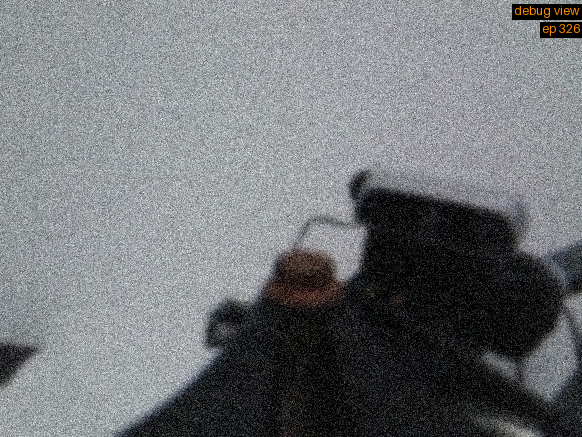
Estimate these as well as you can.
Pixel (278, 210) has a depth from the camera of 63.4 centimetres.
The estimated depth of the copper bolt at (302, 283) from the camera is 10.4 centimetres.
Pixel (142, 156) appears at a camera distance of 63.7 centimetres.
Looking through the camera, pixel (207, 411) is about 6.6 centimetres away.
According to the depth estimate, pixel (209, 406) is 6.8 centimetres from the camera.
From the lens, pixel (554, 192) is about 57.8 centimetres away.
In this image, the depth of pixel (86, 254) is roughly 68.9 centimetres.
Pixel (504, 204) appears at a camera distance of 20.9 centimetres.
